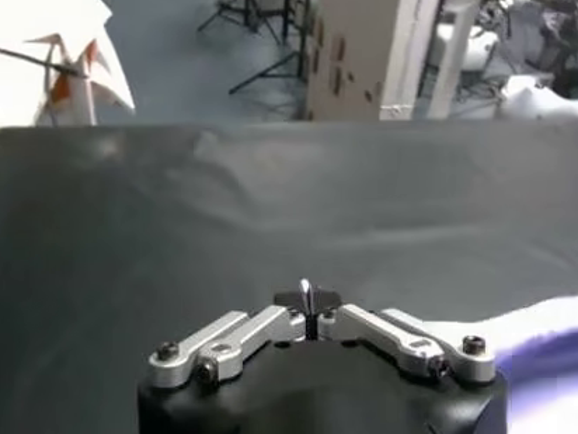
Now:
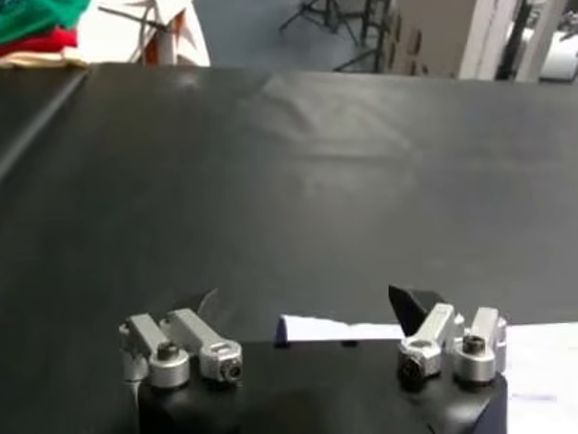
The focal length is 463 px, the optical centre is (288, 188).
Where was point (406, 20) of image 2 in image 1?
[328, 26]
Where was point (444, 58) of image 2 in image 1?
[369, 66]
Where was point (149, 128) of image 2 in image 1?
[64, 222]
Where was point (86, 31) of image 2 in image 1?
out of view
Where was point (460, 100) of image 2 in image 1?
[403, 148]
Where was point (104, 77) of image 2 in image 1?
[5, 149]
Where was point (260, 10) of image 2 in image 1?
[176, 10]
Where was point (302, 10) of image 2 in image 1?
[220, 9]
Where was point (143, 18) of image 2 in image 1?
[47, 61]
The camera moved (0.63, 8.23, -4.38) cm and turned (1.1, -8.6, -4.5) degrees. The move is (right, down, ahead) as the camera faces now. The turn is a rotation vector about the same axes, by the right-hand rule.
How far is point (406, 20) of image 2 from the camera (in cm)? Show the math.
Match in image 1: (328, 26)
Lens distortion: small
Corrected for the turn = (328, 26) rotated by (-1.1, 8.6, 4.5) degrees = (412, 38)
Disparity in y = 38 - 20 = 18 px
Pixels from centre = 38 - 188 = -150 px
Depth = (focal length · move down - pixels from centre · move ahead) / disparity = (463 · 8.23 - (-150) · (-4.38)) / 18 = (3810.49 - 657) / 18 = 3153.49 / 18 = 175.2 cm
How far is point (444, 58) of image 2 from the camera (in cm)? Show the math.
Match in image 1: (369, 66)
Lens distortion: small
Corrected for the turn = (369, 66) rotated by (-1.1, 8.6, 4.5) degrees = (452, 81)
Disparity in y = 81 - 58 = 23 px
Pixels from centre = 81 - 188 = -107 px
Depth = (focal length · move down - pixels from centre · move ahead) / disparity = (463 · 8.23 - (-107) · (-4.38)) / 23 = (3810.49 - 468.66) / 23 = 3341.83 / 23 = 145.3 cm
